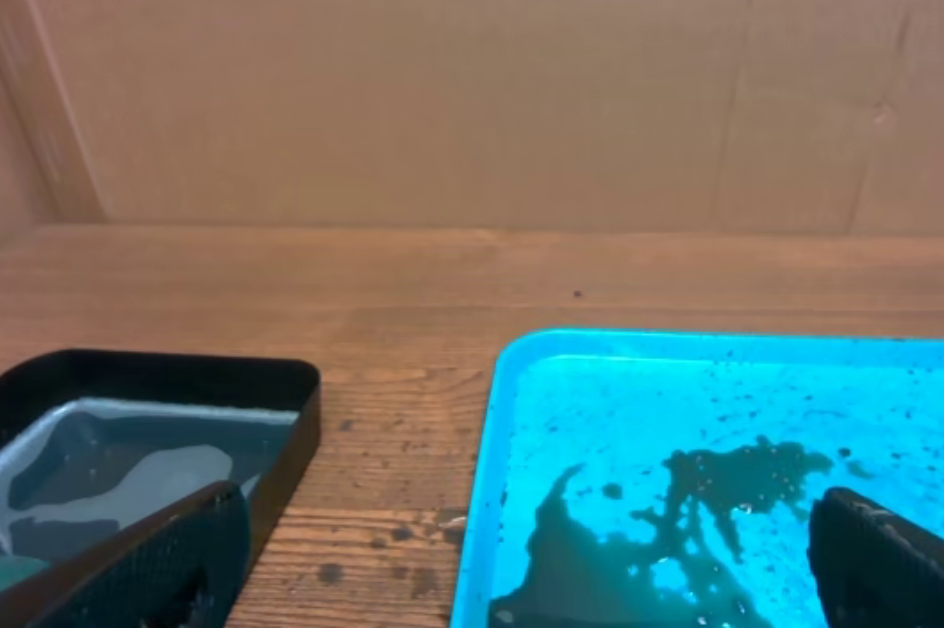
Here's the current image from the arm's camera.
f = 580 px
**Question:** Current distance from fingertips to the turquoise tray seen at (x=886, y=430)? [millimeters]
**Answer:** About 331 millimetres

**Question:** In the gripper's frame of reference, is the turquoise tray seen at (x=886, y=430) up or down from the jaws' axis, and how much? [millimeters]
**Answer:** 145 millimetres down

